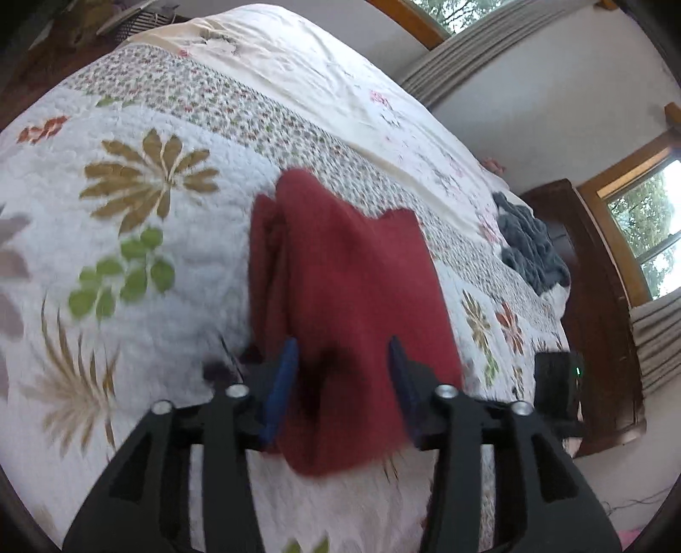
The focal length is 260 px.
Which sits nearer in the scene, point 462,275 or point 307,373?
point 307,373

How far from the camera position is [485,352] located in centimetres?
47.7

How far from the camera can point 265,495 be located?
0.137 m

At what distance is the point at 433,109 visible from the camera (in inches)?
56.94

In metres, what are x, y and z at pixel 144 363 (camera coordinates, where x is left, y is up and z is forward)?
(0.133, -0.056, 0.132)

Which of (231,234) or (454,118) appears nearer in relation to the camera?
(231,234)

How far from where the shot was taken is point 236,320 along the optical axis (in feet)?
0.627

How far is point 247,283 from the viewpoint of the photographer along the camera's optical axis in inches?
8.21

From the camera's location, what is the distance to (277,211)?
0.237m

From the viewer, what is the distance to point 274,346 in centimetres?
18.7

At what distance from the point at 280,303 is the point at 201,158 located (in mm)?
174

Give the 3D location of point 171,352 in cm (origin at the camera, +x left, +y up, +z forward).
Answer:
(11.8, -5.0, 14.8)

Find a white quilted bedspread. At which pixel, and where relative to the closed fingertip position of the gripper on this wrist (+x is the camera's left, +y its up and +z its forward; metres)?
(140,238), offset (0.156, 0.067, 0.026)

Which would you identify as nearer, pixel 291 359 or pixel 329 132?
pixel 291 359

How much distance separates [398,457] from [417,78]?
6.043ft

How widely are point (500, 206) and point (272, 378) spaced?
137.0 cm

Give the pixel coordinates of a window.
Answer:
(647, 226)

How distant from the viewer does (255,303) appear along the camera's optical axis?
0.204 m

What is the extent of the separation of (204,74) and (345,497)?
57.2 centimetres
